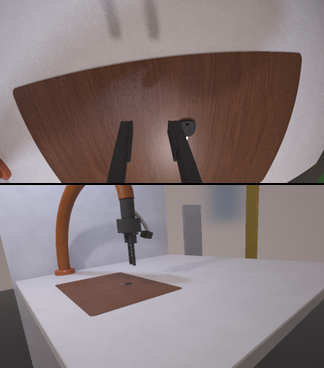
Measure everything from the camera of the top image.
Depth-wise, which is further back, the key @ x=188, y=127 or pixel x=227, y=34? The key @ x=188, y=127, by depth.
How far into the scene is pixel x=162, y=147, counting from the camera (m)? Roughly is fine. About 0.18 m.
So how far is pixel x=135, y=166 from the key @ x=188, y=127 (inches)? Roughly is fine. 4 in or so.
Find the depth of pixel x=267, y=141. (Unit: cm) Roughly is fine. The camera is 19 cm from pixel x=267, y=141.
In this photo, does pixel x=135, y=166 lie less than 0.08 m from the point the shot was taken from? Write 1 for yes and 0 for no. 0
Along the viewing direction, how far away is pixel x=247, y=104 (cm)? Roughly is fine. 17 cm.
